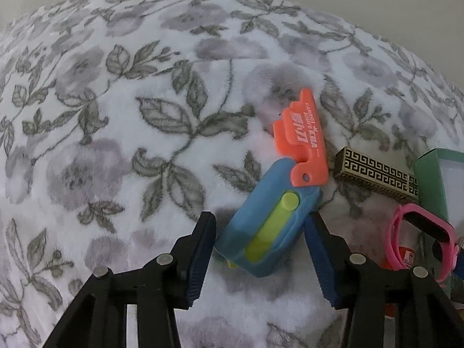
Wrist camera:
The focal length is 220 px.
If the robot picked up the pink watch, which horizontal direction would it need to carry it to reach the patterned bar?
(A) left (B) right
A
What horizontal direction, left or right, takes the pink watch to the small blue toy in this picture?
(A) left (B) right
A
Picture-wise, does getting the patterned bar to the pink watch require moving it down or up?
(A) down (B) up
A
Can you tell me if the small blue toy is narrow enough for a gripper that opens to 2 inches?
(A) Yes (B) No
A
To place the patterned bar at the small blue toy, would a person move it down or up in the picture?
(A) up (B) down
B
